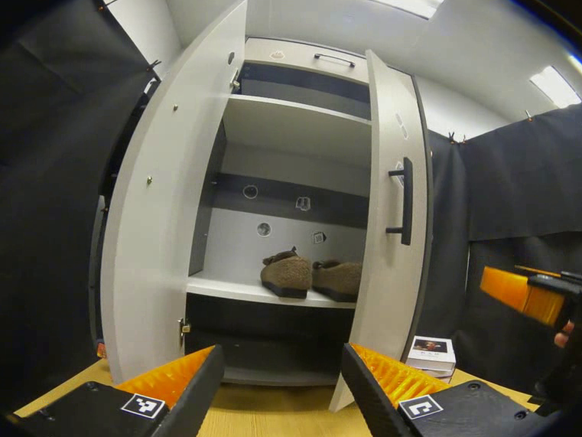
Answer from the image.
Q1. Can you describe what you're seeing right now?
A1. A white cabinet stands with its doors open and a pair of brown shoes on a shelf, with dark curtains on either side and gripper fingers in the foreground.

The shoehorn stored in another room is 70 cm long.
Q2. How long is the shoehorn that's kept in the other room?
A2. 70 cm

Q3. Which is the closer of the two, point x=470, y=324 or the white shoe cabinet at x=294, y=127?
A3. the white shoe cabinet at x=294, y=127

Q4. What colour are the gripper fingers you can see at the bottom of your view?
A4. Orange and black

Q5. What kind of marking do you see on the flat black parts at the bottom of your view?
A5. They carry square black-and-white fiducial markers.

